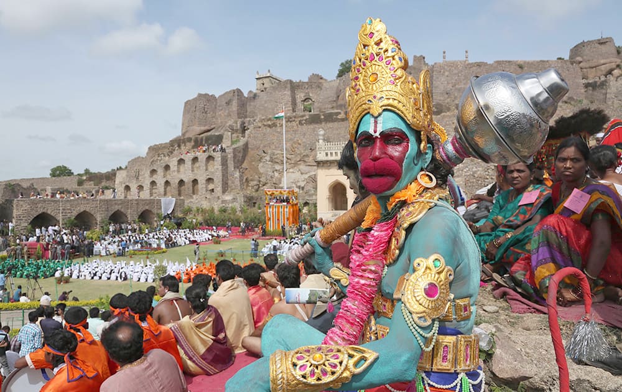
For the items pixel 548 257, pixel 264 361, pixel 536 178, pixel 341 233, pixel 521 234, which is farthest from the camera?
pixel 536 178

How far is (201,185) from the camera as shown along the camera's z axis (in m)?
44.1

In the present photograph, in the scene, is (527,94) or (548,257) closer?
(527,94)

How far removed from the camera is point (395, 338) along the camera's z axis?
4.89 ft

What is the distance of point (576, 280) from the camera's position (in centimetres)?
368

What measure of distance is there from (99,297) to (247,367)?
1441 centimetres

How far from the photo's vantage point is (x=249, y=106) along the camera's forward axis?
180 feet

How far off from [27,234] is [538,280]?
1273 inches

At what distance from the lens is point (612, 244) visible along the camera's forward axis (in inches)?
141

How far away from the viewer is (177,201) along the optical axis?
138ft

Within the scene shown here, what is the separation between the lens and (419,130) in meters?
1.99

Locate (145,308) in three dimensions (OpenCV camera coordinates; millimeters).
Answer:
(-1811, 1231, 4328)

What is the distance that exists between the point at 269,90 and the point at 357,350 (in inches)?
2133

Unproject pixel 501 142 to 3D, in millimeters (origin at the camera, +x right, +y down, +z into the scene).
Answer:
(825, -230, 1708)

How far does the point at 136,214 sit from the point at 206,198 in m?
7.55

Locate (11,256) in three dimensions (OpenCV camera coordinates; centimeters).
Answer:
(-1610, 326, 2122)

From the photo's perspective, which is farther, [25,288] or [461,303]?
[25,288]

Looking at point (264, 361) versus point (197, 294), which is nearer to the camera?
point (264, 361)

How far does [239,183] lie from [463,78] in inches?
1061

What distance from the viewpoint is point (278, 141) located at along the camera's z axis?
151ft

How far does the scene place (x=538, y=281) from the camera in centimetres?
386

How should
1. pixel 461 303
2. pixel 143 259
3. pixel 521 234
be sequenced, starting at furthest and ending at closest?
pixel 143 259
pixel 521 234
pixel 461 303

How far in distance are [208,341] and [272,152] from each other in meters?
41.9
